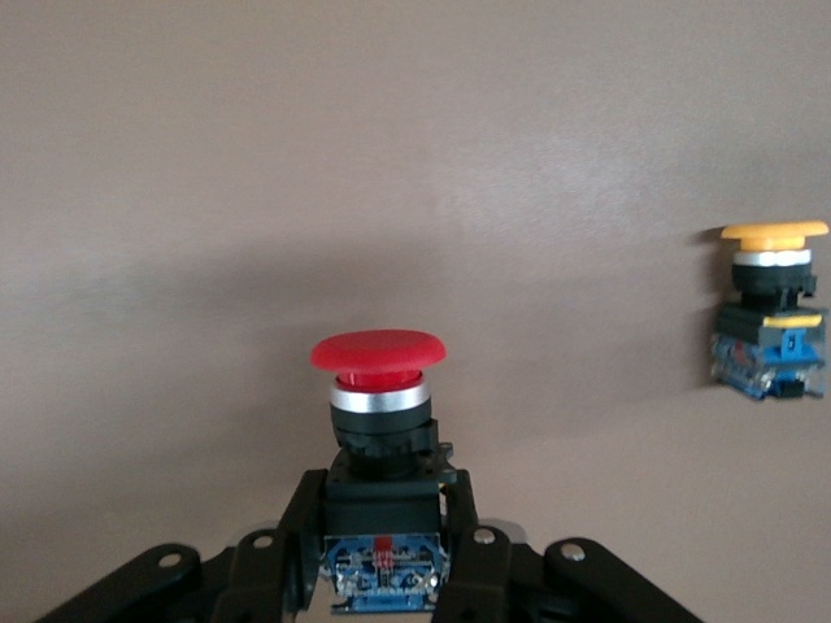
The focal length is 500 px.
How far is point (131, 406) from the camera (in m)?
0.258
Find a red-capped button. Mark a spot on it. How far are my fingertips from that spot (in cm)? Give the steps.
Where the fingertips would meet: pixel (385, 496), depth ≈ 16.4 cm
Red-capped button: pixel (382, 360), depth ≈ 13.1 cm
Forward = object depth - fingertip depth = 13.1 - 16.4 = -3.3 cm
Right of the fingertips ≈ 0.1 cm
Down from the fingertips ≈ -4.8 cm
Total distance = √(forward² + right² + down²) = √((-3.3)² + 0.1² + (-4.8)²) = 5.8 cm
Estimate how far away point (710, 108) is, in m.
0.231
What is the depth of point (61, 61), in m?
0.232
